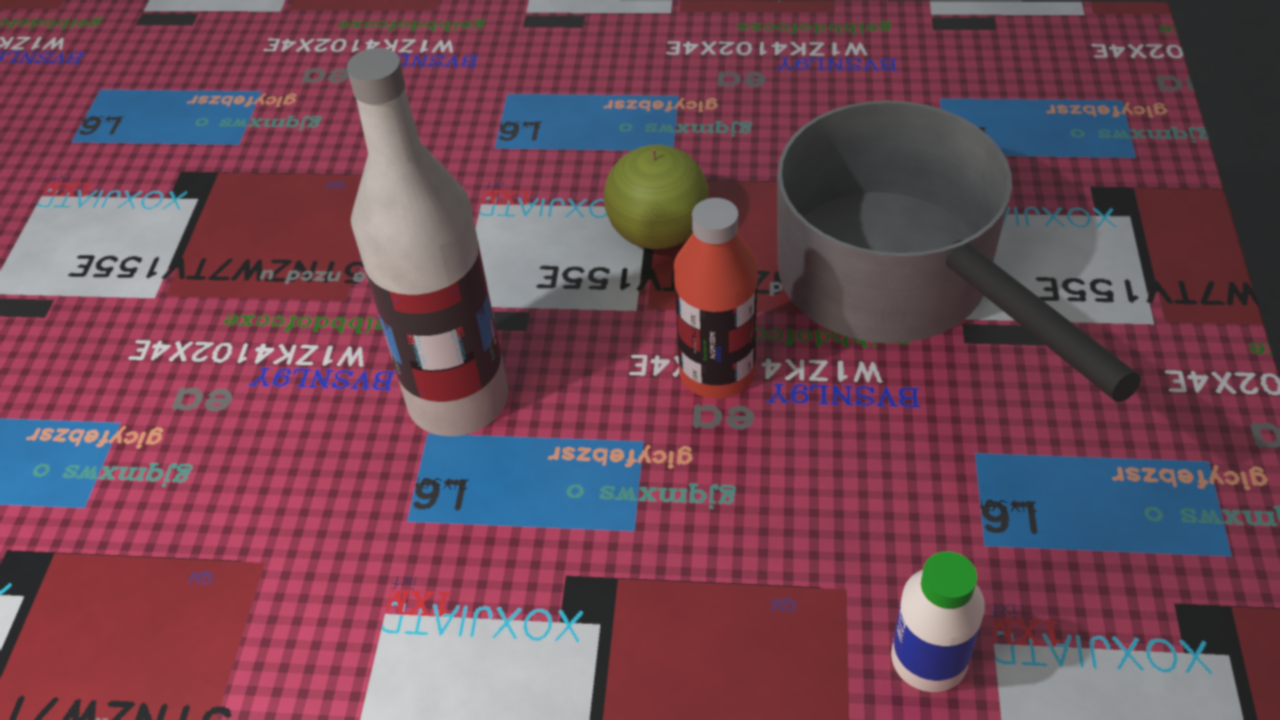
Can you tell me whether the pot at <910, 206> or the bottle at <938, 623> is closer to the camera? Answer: The bottle
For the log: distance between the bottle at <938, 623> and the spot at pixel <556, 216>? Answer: 50.0 cm
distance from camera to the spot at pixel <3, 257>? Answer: 109.7 cm
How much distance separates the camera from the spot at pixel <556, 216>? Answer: 109.3 cm
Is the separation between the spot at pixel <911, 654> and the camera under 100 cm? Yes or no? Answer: Yes
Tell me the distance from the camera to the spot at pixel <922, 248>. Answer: 104.1 cm
